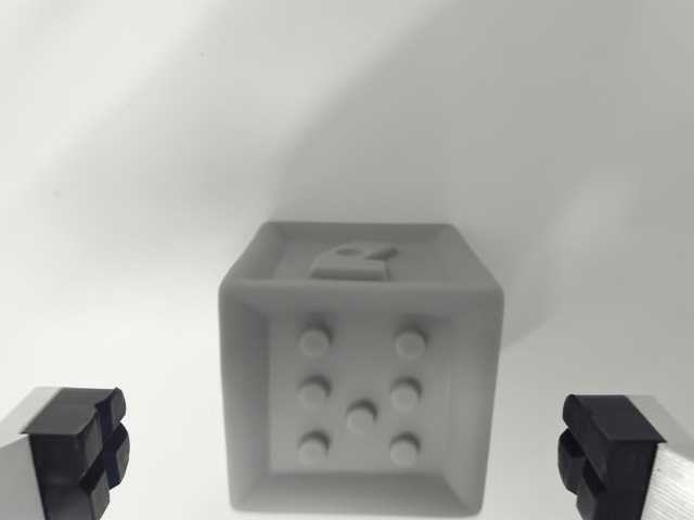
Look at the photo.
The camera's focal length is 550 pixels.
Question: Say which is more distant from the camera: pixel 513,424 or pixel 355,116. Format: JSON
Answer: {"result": "pixel 513,424"}

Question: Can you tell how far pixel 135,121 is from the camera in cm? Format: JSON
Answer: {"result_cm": 14.4}

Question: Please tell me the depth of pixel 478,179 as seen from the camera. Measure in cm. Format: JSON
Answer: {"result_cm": 14.9}

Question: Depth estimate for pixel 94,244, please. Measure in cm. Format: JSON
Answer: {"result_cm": 15.4}

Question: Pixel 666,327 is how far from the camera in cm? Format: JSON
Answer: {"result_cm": 16.2}

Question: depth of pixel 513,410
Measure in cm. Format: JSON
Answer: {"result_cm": 17.0}

